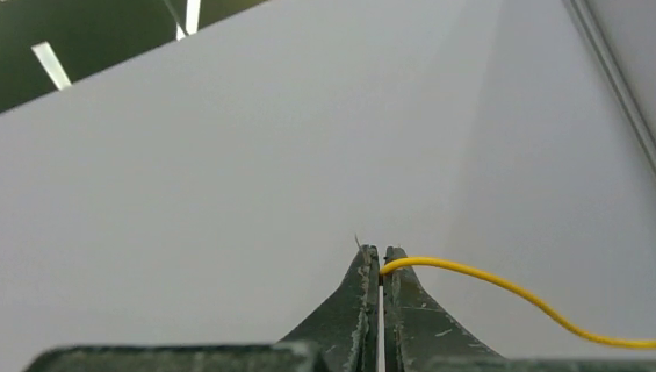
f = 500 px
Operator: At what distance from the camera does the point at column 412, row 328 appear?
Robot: 0.087 m
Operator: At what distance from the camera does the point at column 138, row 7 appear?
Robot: 2.669 m
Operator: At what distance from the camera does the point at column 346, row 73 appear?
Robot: 0.776 m
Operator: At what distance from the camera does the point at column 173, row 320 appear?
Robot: 0.678 m
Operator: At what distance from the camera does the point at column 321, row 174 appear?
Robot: 0.751 m
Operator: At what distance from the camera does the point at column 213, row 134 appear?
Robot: 0.714 m
